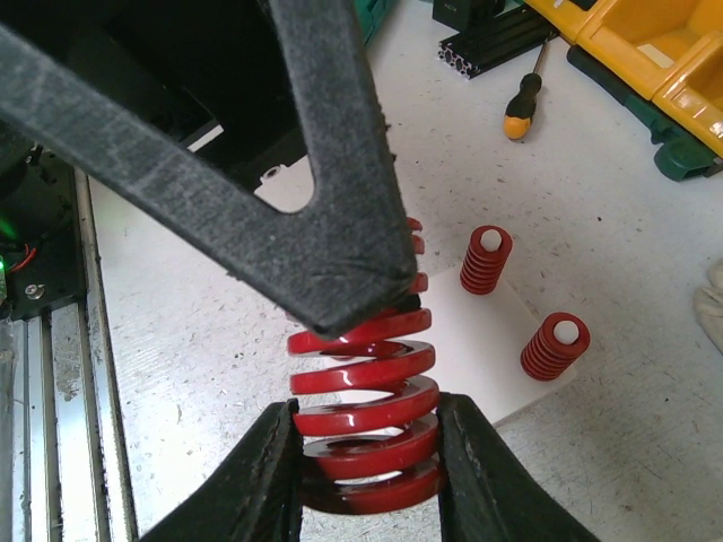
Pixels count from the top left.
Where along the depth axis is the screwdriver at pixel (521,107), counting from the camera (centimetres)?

approximately 44.3 cm

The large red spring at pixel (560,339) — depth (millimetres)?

approximately 269 mm

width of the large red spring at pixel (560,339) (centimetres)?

approximately 2.9 cm

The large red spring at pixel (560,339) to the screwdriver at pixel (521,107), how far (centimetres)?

approximately 27.3 cm

